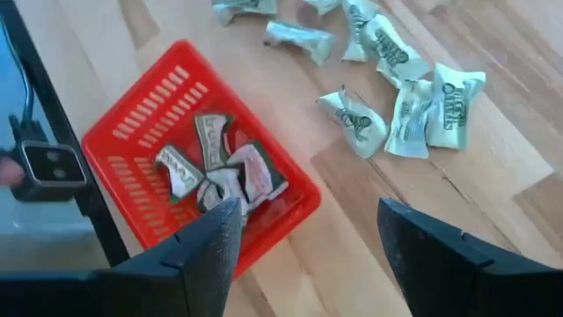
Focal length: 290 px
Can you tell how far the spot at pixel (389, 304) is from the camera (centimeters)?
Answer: 20.1
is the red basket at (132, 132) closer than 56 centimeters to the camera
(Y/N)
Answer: Y.
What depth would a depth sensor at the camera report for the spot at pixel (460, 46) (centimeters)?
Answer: 21.2
